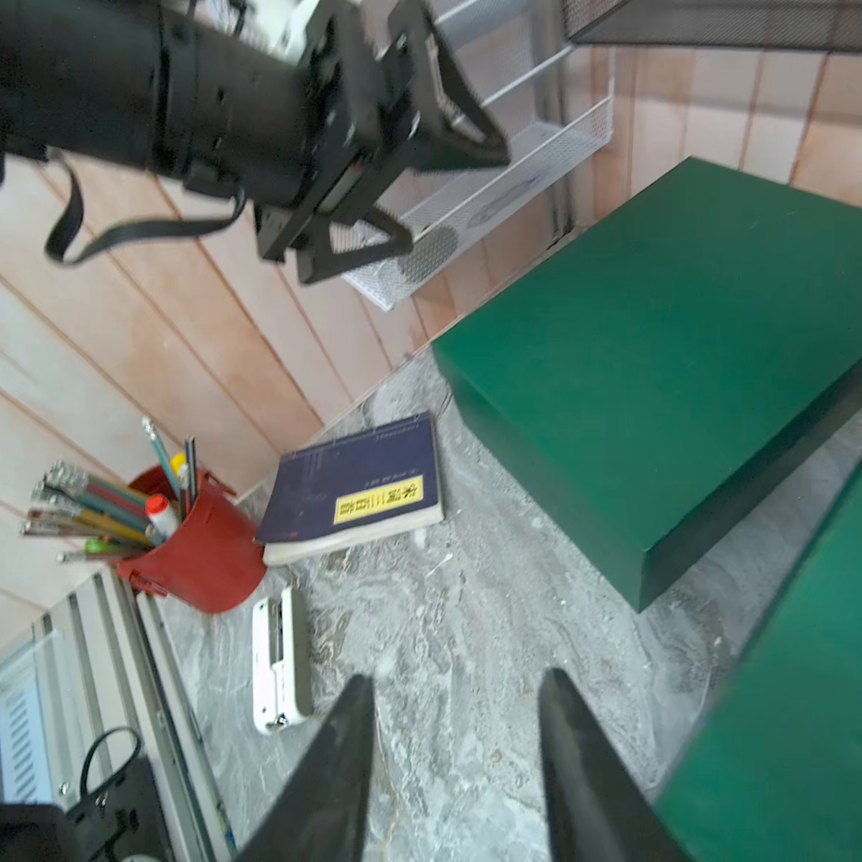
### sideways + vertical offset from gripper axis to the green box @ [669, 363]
149 mm to the right, 33 mm down

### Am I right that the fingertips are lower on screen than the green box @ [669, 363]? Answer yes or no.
Yes

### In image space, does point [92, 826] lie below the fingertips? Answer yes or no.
Yes

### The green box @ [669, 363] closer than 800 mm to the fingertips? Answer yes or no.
Yes

